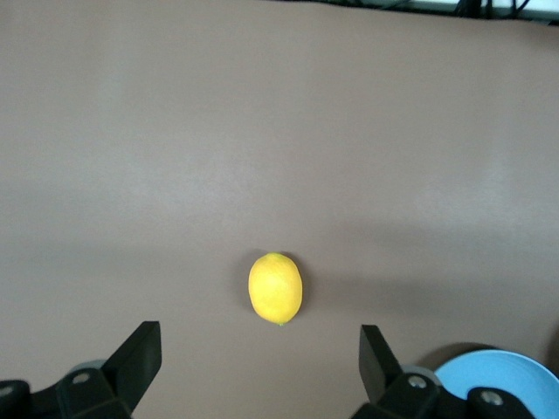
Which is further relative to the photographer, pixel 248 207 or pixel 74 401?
pixel 248 207

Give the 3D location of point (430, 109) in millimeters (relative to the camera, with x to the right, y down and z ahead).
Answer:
(182, -128, 413)

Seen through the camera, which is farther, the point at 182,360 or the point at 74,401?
the point at 182,360

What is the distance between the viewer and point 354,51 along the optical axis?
0.416 metres

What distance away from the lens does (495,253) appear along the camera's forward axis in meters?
0.414

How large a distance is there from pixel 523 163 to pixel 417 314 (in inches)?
8.91

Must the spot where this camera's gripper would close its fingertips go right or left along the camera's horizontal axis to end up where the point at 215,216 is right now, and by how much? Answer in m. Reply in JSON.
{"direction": "left", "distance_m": 0.074}

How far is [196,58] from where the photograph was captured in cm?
42.5

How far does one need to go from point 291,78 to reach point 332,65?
0.175 feet

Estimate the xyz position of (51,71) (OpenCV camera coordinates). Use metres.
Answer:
(-0.298, -0.184, 0.433)

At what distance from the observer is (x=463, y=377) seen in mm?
401

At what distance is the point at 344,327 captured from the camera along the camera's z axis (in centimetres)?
42.4

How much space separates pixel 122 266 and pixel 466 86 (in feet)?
1.598

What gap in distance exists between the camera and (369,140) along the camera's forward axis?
0.417 m

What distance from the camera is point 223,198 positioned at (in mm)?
427

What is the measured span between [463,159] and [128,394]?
1.391 ft

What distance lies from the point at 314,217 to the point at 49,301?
36.4cm

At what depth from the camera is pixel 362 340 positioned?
145 millimetres

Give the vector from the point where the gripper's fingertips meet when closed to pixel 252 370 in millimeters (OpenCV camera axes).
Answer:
(-27, 138, 266)

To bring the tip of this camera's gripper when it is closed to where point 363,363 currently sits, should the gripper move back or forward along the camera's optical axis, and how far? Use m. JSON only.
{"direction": "back", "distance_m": 0.021}

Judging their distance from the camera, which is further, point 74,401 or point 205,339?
point 205,339

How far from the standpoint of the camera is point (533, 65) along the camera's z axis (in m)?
0.407

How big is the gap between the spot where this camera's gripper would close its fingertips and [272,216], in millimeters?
267

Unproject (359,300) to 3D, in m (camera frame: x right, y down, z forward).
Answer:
(0.096, 0.109, 0.422)

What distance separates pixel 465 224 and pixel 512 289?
0.098 meters
